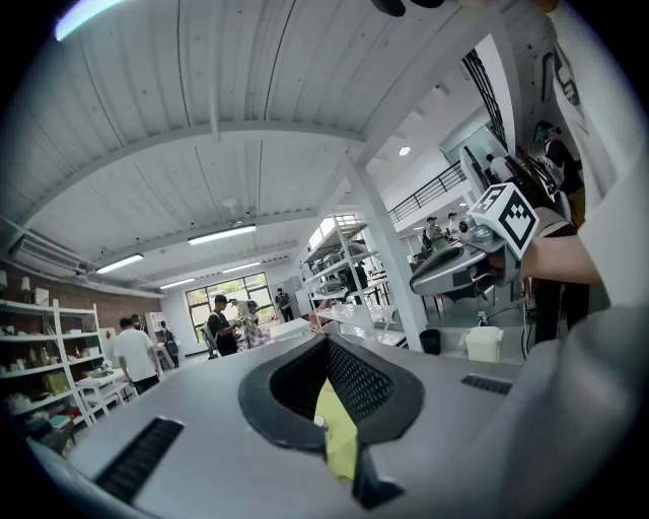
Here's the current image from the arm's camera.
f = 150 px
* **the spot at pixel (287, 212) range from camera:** 10.2 ft
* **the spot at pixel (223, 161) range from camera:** 4.7 ft
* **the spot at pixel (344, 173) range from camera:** 7.2 ft
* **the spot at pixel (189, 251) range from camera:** 9.6 ft
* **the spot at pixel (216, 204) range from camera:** 6.7 ft
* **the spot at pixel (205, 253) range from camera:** 11.1 ft
